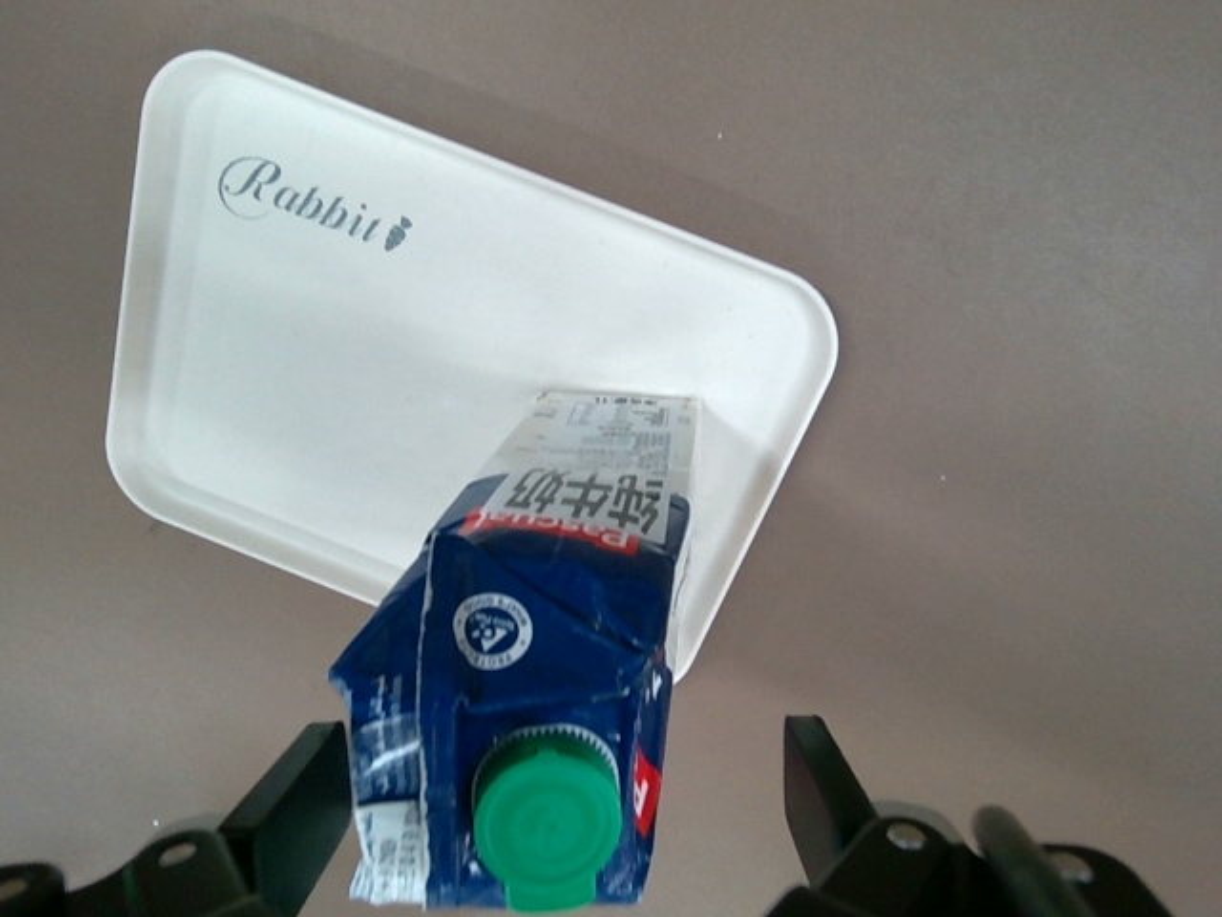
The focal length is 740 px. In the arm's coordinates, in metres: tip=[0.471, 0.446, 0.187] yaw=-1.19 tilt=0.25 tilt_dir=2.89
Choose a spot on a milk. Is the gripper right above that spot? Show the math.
Milk: at (554, 633)
Where the gripper would land: (566, 730)
Gap right in the picture ~ -0.002 m
Gap up in the picture ~ 0.022 m
Picture right, in the arm's axes = (cos(yaw), sin(yaw)) = (cos(-1.19), sin(-1.19)) = (0.372, -0.928)
Picture up, in the arm's axes = (-sin(yaw), cos(yaw)) = (0.928, 0.372)
Move = gap right * picture right + gap up * picture up = -0.002 * (0.372, -0.928) + 0.022 * (0.928, 0.372) = (0.020, 0.010) m
Goal = tip + move = (0.471, 0.446) + (0.020, 0.010) = (0.491, 0.456) m
Distance to move = sqrt(0.020**2 + 0.010**2) = 0.022 m
Lined up (within 0.02 m)? 0.022 >= 0.02, so no
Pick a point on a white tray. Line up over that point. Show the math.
White tray: at (327, 363)
Where the gripper would land: (566, 730)
Gap right in the picture ~ -0.147 m
Gap up in the picture ~ 0.046 m
Picture right, in the arm's axes = (cos(yaw), sin(yaw)) = (cos(-1.19), sin(-1.19)) = (0.372, -0.928)
Picture up, in the arm's axes = (-sin(yaw), cos(yaw)) = (0.928, 0.372)
Move = gap right * picture right + gap up * picture up = -0.147 * (0.372, -0.928) + 0.046 * (0.928, 0.372) = (-0.012, 0.154) m
Goal = tip + move = (0.471, 0.446) + (-0.012, 0.154) = (0.459, 0.600) m
Distance to move = sqrt((-0.012)**2 + 0.154**2) = 0.154 m
Already lined up (within 0.02 m)? 0.154 >= 0.02, so no
